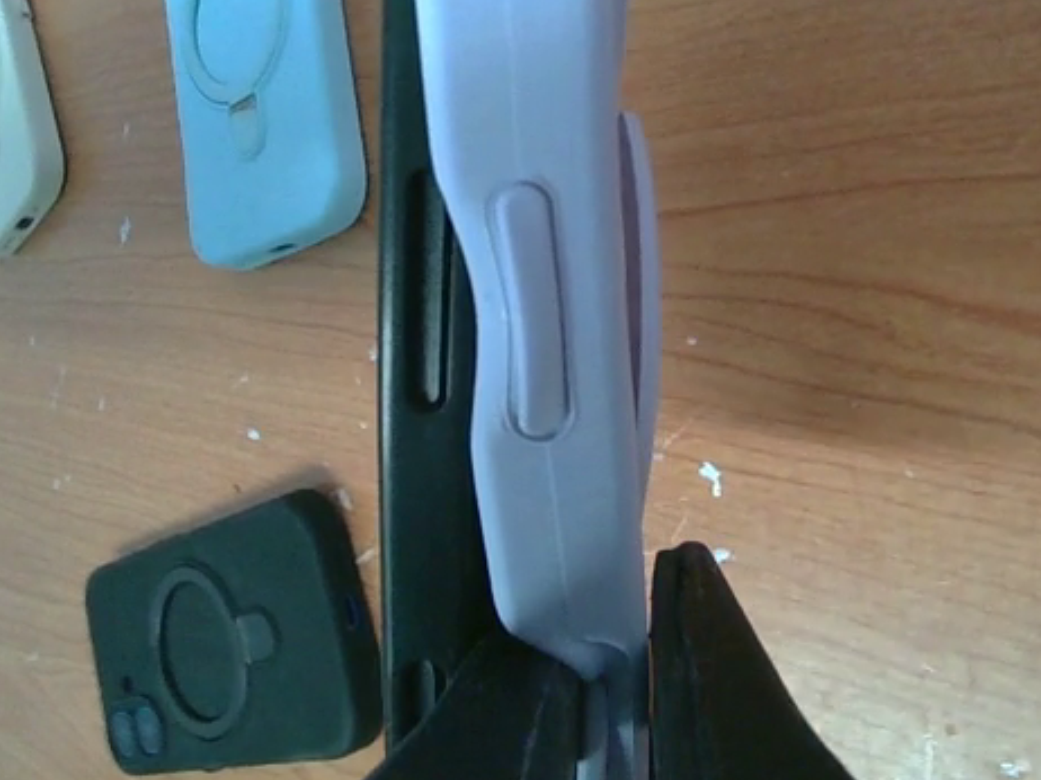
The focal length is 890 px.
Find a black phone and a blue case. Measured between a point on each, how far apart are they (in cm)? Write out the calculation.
Black phone: at (235, 643), depth ~ 27.1 cm
Blue case: at (276, 170), depth ~ 25.8 cm
Gap across the image ~ 14.6 cm
Depth gap = 27.1 - 25.8 = 1.3 cm
Total distance = sqrt(gap across the image**2 + depth gap**2) = sqrt(14.6**2 + 1.3**2) = 14.7 cm
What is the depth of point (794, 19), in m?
0.178
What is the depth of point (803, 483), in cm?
17.7
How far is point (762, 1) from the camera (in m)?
0.182
